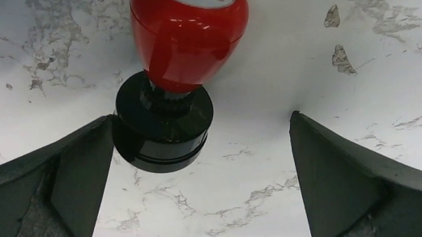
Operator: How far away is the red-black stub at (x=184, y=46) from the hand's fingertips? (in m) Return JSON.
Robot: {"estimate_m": 0.068}
